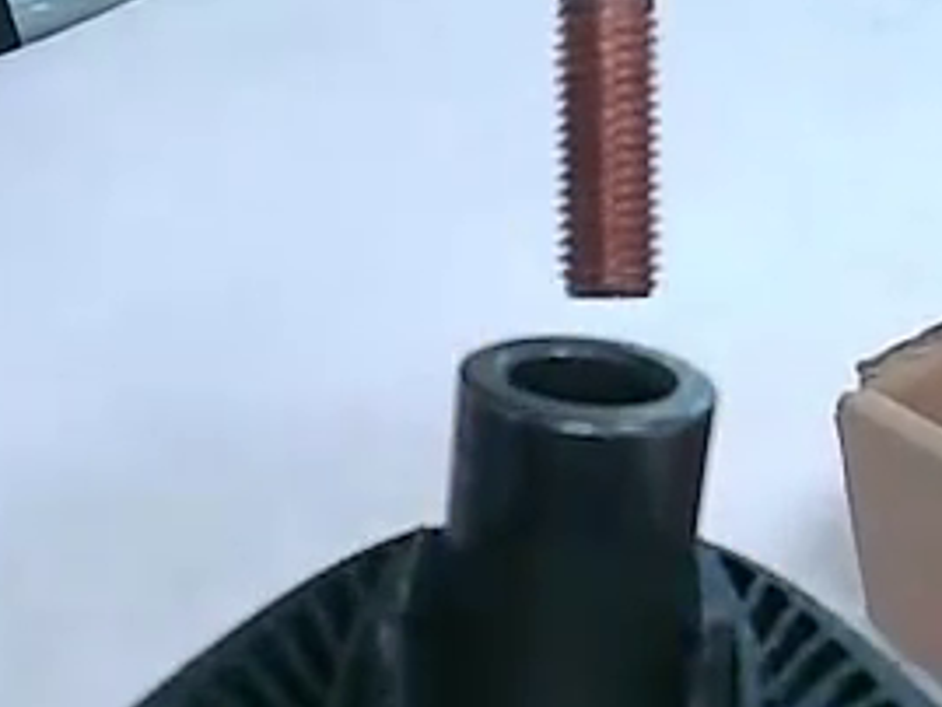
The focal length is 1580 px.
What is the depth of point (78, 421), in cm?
31.1
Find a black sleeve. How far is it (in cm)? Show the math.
Position in the image: (572, 589)
Opposite edges: (411, 600), (702, 600)
Apparent span = 702 - 411 = 291 px
Real span ≈ 2.2 cm
Depth = focal length × real span / apparent span = 1580 × 2.2 / 291 = 11.9 cm
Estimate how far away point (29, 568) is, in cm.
26.7
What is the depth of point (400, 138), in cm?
42.9
